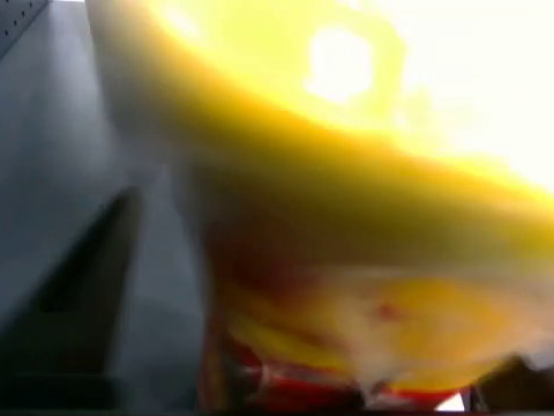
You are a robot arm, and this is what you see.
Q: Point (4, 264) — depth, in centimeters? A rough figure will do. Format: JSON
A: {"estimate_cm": 22}
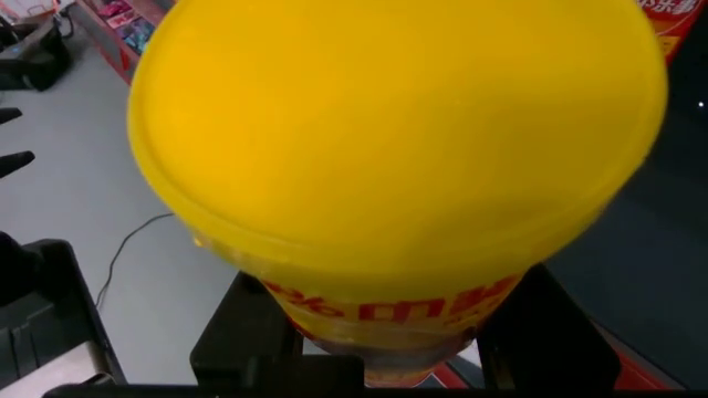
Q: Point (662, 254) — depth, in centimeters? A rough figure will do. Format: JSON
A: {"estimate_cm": 29}
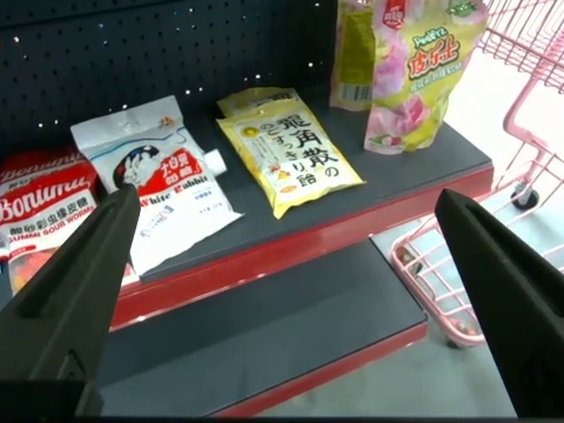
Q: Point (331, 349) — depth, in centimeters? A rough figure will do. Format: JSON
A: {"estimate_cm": 77}
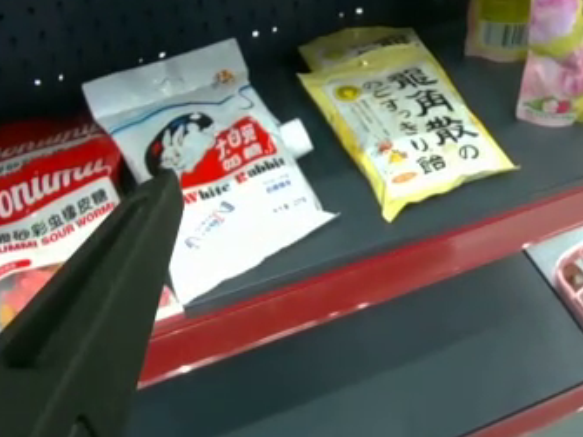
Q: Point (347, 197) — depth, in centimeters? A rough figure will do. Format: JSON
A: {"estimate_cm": 48}
